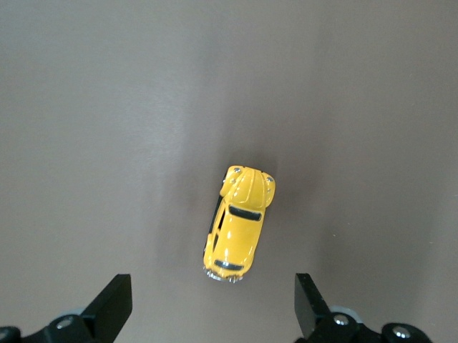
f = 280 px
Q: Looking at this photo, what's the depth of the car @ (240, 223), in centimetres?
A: about 22.1 centimetres
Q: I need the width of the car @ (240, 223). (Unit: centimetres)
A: about 4.2 centimetres
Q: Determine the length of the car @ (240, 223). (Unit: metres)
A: about 0.097 metres
